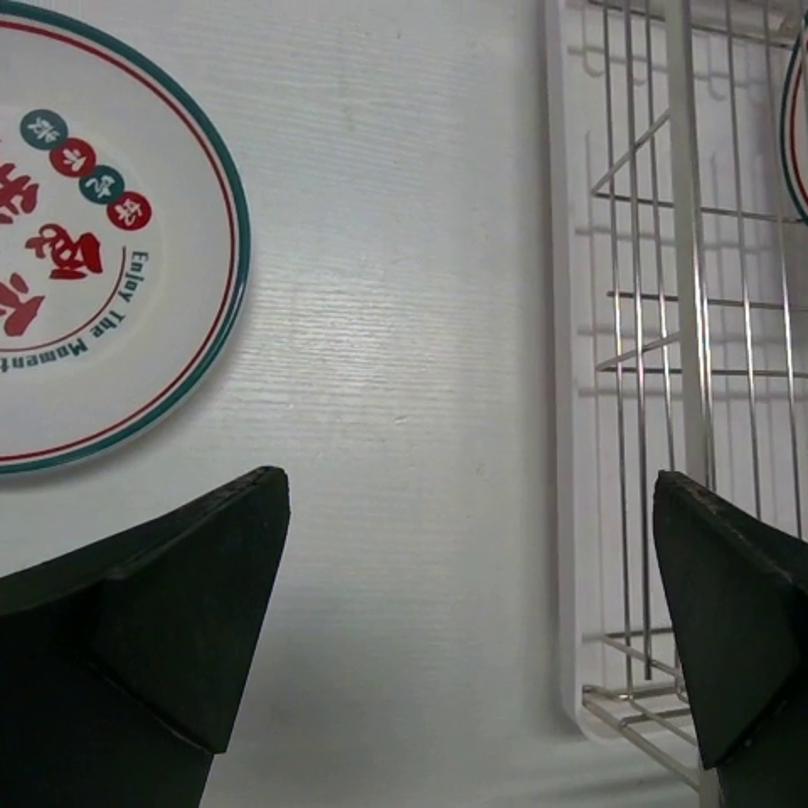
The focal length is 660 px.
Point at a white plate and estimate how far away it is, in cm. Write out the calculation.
Pixel: (108, 219)
Edges: (106, 36), (106, 446)
Span in the image = 446 - 36 = 410 px
Real span ≈ 18.2 cm
Distance = focal length · real span / span in the image = 660 · 18.2 / 410 = 29.3 cm
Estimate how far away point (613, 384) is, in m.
0.36
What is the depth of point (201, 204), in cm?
30.6
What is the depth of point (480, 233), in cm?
36.0
